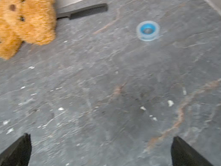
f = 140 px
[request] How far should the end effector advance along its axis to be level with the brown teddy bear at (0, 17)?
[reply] 33.6cm
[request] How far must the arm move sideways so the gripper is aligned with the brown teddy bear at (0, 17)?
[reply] Left 28.2cm
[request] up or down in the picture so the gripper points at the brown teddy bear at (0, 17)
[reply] Up
